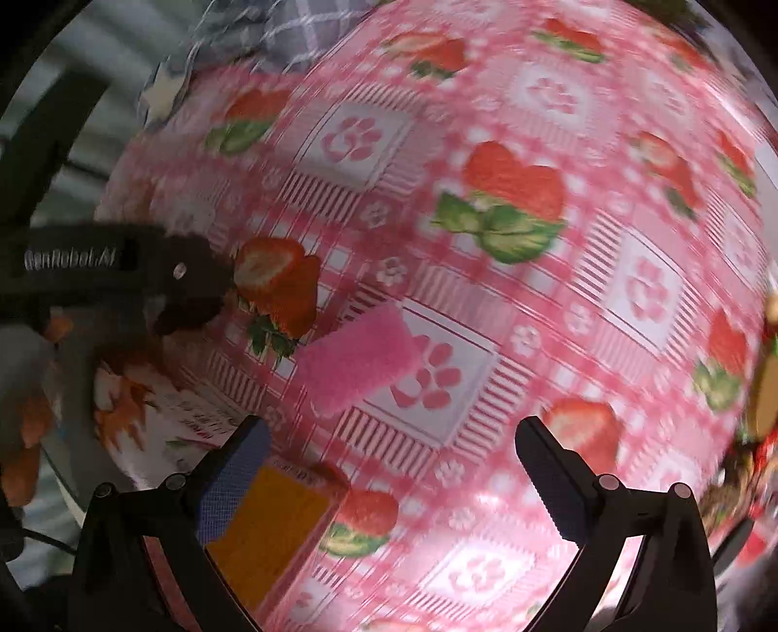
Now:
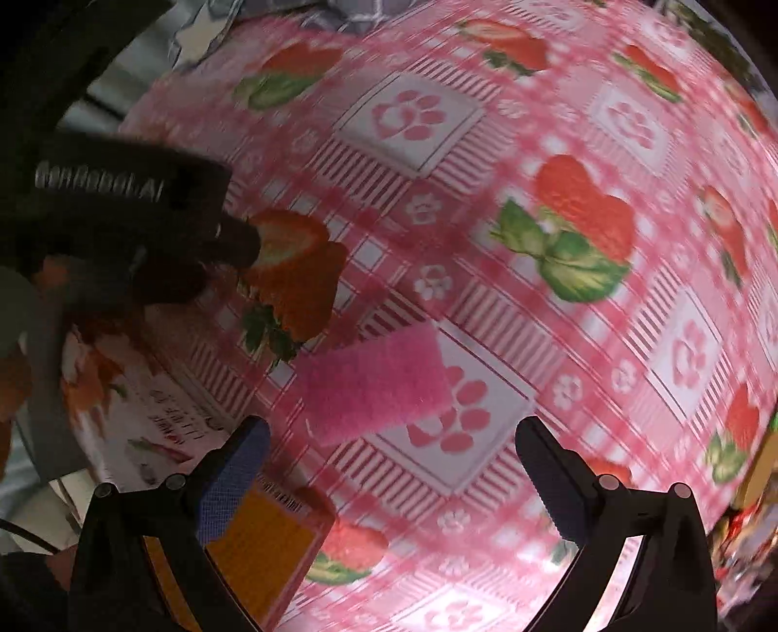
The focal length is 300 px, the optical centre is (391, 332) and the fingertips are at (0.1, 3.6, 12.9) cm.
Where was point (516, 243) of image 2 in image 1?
[455, 225]
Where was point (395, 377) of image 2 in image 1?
[372, 352]
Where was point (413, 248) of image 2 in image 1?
[371, 247]
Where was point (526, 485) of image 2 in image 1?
[508, 431]
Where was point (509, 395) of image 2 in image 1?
[473, 351]
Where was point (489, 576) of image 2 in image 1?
[498, 526]
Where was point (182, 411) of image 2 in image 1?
[207, 415]
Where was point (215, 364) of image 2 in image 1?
[230, 371]
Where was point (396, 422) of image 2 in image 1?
[380, 389]
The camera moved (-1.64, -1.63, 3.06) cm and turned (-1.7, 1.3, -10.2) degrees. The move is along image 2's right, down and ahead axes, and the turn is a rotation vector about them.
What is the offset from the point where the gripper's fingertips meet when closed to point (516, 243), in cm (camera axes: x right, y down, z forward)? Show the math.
Same point in image 1: (455, 225)
Lens distortion: too large to triangulate
Estimated depth ~ 13.1 cm
Right of the camera ~ 6.0 cm
Down from the camera ~ -4.3 cm
Offset = (right, down, depth) - fingertips = (6.0, -4.3, 13.1) - (0.1, 3.6, 12.9) = (5.9, -7.9, 0.2) cm
Between the fingers? no
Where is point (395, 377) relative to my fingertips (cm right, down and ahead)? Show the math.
Same point in image 1: (372, 352)
Lens distortion: small
Without the rotation = (372, 352) rotated by (1.7, -1.3, 10.2) degrees = (363, 339)
Shift in y = 339 - 377 = -38 px
Pixels from centre = 339 - 332 = 7 px
Depth = (focal length * move down - pixels from centre * move ahead) / shift = (300 * (-1.63) - 7 * 3.06) / (-38) = (-489 - 21.42) / (-38) = -510.42 / (-38) = 13.4 cm
Right of the camera = (x - centre x) * depth / focal length = (395 - 391) * 13.4 / 300 = 0.2 cm
Down from the camera = (y - centre y) * depth / focal length = (377 - 332) * 13.4 / 300 = 2.0 cm
Offset = (right, down, depth) - fingertips = (0.2, 2.0, 13.4) - (0.1, 3.6, 12.9) = (0.1, -1.6, 0.5) cm
Between the fingers? maybe
